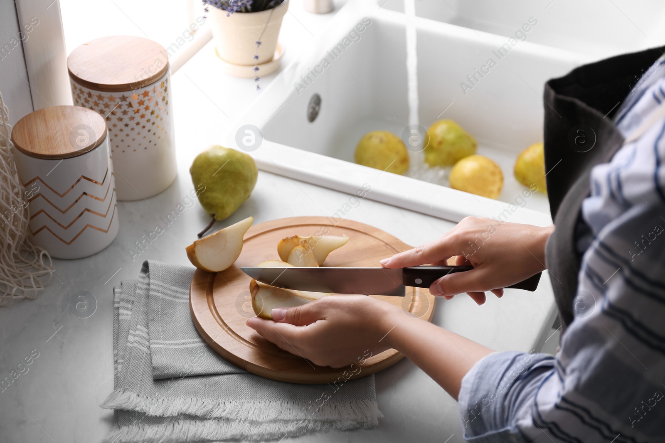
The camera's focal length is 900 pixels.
The camera sees the pear at <277, 294> at a depth of 930mm.
Between the pot saucer and the whole green pear at <223, 179>, the one more in the foreground is the whole green pear.
In the comparison between the surface at <131, 364> and the surface at <294, 169>, the closer to the camera is the surface at <131, 364>.
The depth gap between the surface at <375, 249> and the farther surface at <386, 112> is 528mm.
Looking through the camera, the wooden lid at <118, 63> is about 1008mm away.
